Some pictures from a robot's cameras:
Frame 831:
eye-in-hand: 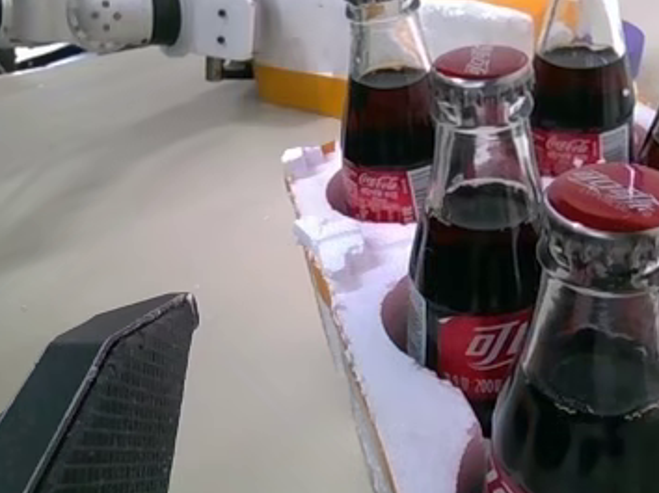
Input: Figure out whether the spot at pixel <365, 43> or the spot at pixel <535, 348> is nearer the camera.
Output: the spot at pixel <535, 348>
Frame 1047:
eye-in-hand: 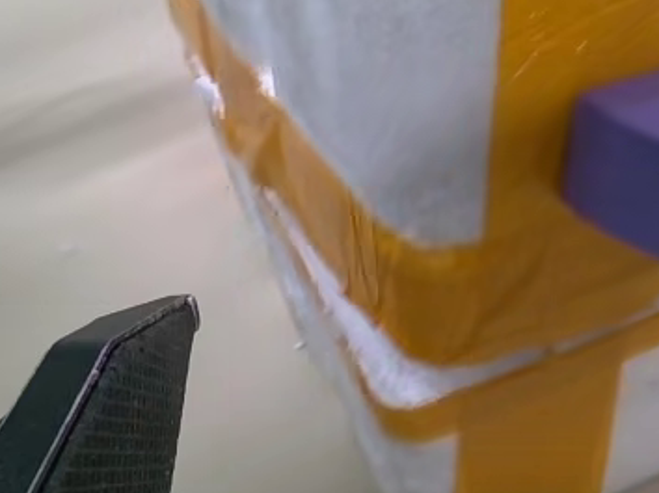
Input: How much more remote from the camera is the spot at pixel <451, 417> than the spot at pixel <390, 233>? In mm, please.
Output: 50 millimeters
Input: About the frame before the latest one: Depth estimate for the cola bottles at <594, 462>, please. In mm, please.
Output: 147 millimeters
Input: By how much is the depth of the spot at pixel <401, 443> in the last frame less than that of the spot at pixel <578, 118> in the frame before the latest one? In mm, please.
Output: 126 millimeters
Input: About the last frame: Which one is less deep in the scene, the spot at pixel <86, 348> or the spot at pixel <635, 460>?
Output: the spot at pixel <86, 348>
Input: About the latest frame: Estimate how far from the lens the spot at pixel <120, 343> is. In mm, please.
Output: 80 millimeters
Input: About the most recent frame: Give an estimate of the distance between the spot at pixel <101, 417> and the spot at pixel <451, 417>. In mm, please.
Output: 108 millimeters
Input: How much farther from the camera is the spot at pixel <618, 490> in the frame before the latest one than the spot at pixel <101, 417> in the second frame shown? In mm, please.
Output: 76 millimeters
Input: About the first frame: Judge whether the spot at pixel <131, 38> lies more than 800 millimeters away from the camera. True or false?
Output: false
